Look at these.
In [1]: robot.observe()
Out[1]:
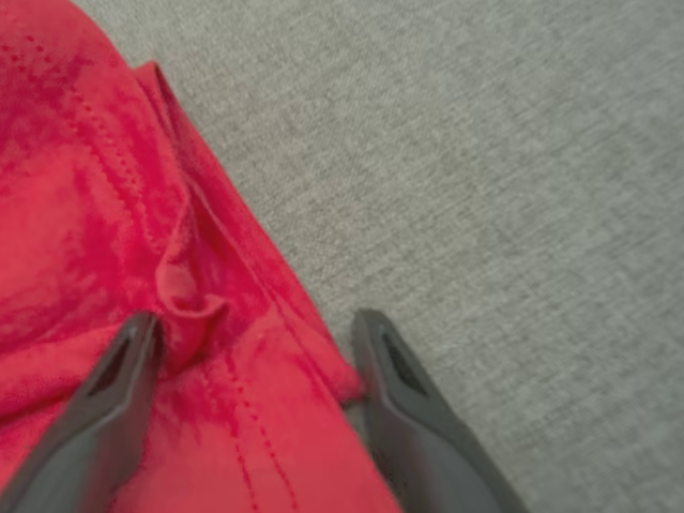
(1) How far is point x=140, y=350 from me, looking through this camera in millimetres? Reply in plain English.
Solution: The camera is separated from point x=140, y=350 by 89 millimetres.
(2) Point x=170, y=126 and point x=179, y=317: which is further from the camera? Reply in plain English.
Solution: Of point x=170, y=126 and point x=179, y=317, the one farther from the camera is point x=170, y=126.
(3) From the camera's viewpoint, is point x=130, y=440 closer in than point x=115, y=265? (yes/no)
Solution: yes
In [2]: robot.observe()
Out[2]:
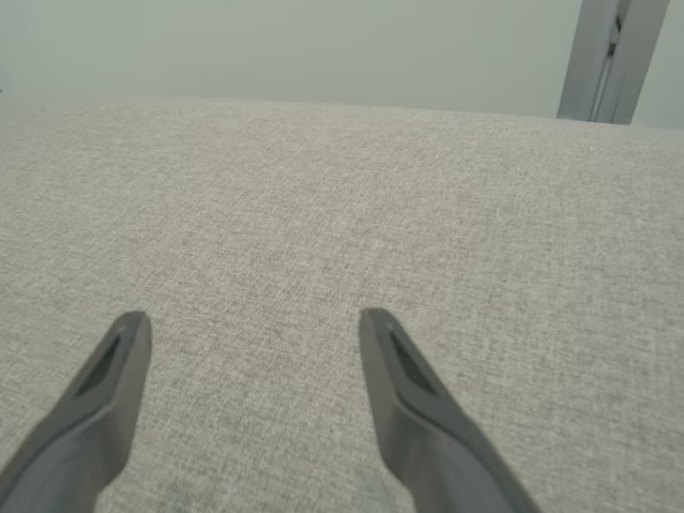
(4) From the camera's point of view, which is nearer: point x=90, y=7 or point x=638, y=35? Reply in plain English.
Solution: Of point x=90, y=7 and point x=638, y=35, the one in front from the camera's view is point x=638, y=35.
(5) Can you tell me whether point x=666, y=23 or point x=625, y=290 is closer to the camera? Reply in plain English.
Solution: Point x=666, y=23 and point x=625, y=290 differ in depth, and the closer of them is point x=625, y=290.
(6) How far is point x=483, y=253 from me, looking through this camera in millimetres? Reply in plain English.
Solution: In this image, the depth of point x=483, y=253 is roughly 200 millimetres.
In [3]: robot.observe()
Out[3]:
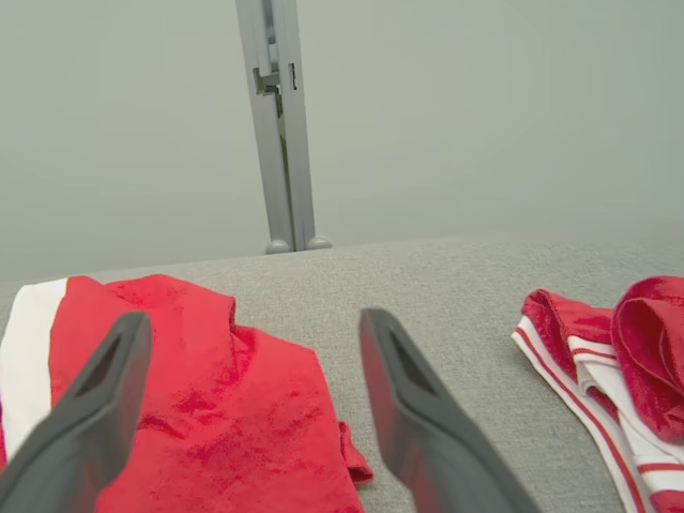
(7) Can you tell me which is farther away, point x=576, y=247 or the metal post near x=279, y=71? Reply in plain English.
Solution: As for point x=576, y=247 and the metal post near x=279, y=71, the farther away is the metal post near x=279, y=71.
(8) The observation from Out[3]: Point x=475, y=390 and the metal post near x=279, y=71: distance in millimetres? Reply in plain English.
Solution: The vector from point x=475, y=390 to the metal post near x=279, y=71 has a length of 572 millimetres.
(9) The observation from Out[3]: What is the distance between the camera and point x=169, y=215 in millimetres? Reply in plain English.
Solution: The camera's distance to point x=169, y=215 comes out to 829 millimetres.
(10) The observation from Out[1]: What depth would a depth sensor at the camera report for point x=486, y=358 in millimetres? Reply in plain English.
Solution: In camera coordinates, point x=486, y=358 has a depth of 98 millimetres.
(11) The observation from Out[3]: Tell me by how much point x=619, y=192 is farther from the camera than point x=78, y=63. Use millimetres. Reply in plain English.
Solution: Point x=619, y=192 sits deeper in the scene than point x=78, y=63, by 113 millimetres.
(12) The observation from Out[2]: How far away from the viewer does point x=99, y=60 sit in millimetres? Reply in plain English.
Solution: The range from the camera to point x=99, y=60 is 827 millimetres.
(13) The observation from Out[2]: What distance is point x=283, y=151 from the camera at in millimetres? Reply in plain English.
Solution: The distance from the camera to point x=283, y=151 is 283 millimetres.
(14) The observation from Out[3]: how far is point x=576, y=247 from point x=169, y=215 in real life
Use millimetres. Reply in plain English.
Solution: Taking depth into account, point x=169, y=215 and point x=576, y=247 are 584 millimetres apart.
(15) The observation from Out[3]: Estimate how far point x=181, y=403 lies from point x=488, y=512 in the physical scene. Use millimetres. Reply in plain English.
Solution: The straight-line distance between point x=488, y=512 and point x=181, y=403 is 188 millimetres.
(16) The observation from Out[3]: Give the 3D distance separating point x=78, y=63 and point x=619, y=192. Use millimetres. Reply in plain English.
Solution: Point x=78, y=63 and point x=619, y=192 sit about 795 millimetres from each other.
